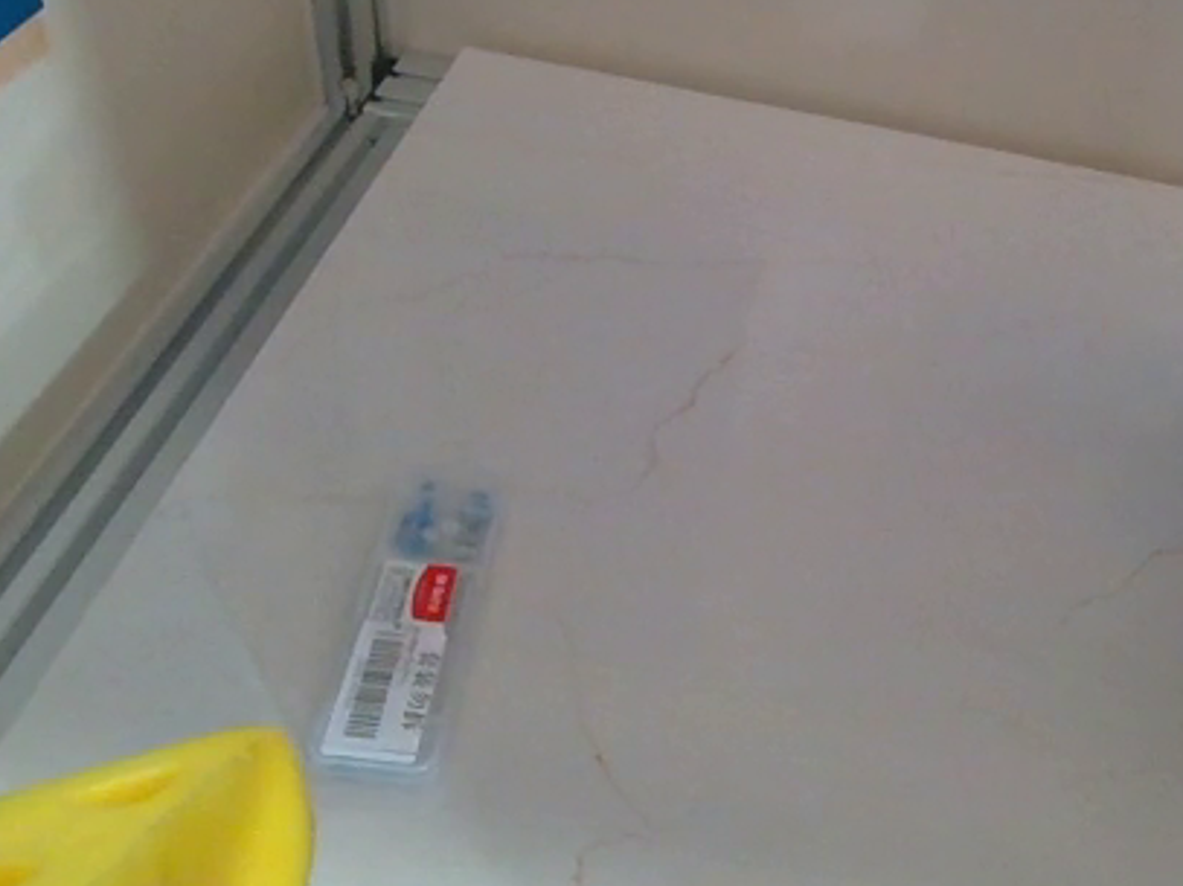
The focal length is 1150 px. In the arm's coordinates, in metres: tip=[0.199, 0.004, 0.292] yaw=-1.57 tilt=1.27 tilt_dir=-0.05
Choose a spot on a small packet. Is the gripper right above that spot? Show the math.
Small packet: at (411, 626)
Going straight down, the gripper lands: below the picture
Gap right in the picture ≈ -0.085 m
Gap up in the picture ≈ 0.183 m
Picture right, in the arm's axes = (cos(yaw), sin(yaw)) = (cos(-1.57), sin(-1.57)) = (0.001, -1.000)
Picture up, in the arm's axes = (-sin(yaw), cos(yaw)) = (1.000, 0.001)
Move = gap right · picture right + gap up · picture up = -0.085 · (0.001, -1.000) + 0.183 · (1.000, 0.001) = (0.183, 0.085) m
Goal = tip + move = (0.199, 0.004) + (0.183, 0.085) = (0.382, 0.089) m
Length of the move = √(0.183² + 0.085²) = 0.202 m
Lined up (within 0.02 m)? 0.202 ≥ 0.02, so no
